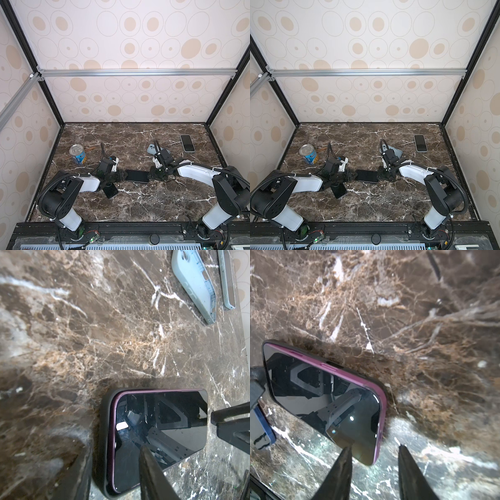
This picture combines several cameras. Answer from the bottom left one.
Looking at this frame, how far are the fingertips from the black phone case at (104, 440) in cm? Round it. Just the number.
Answer:
1
